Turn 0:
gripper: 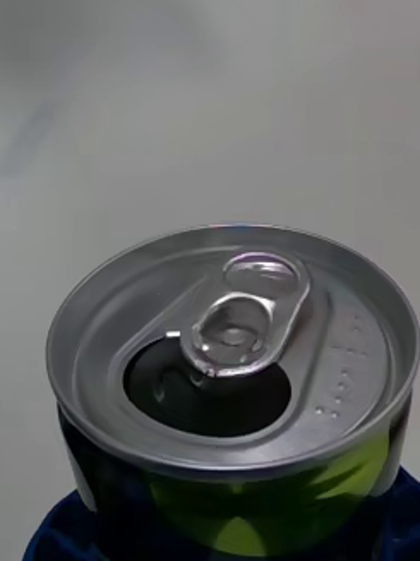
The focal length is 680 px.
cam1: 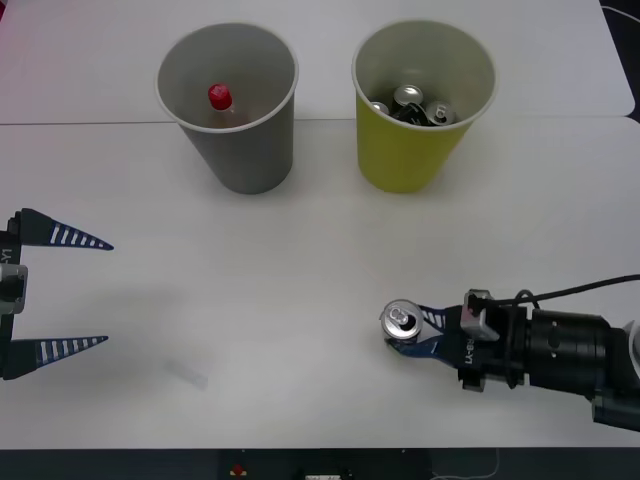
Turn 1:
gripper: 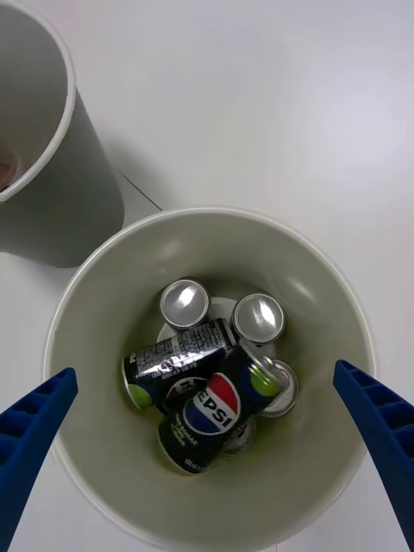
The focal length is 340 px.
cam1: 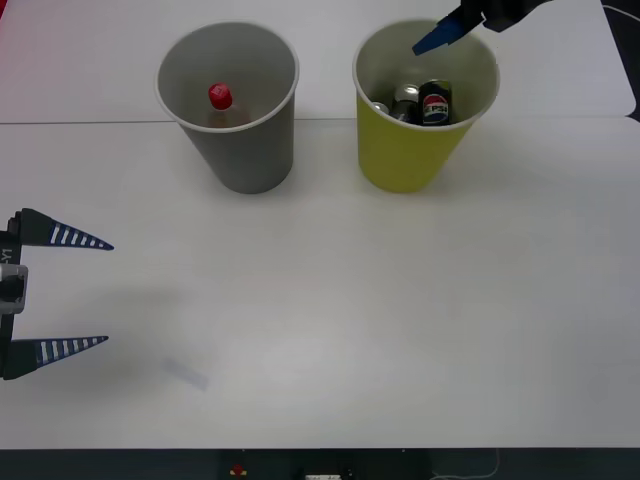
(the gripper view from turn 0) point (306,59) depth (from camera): 440 mm
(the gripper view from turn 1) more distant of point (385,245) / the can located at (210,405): Point (385,245)
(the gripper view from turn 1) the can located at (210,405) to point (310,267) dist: 126 mm
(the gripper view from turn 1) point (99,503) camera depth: 195 mm
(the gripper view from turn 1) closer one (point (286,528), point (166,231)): Point (286,528)
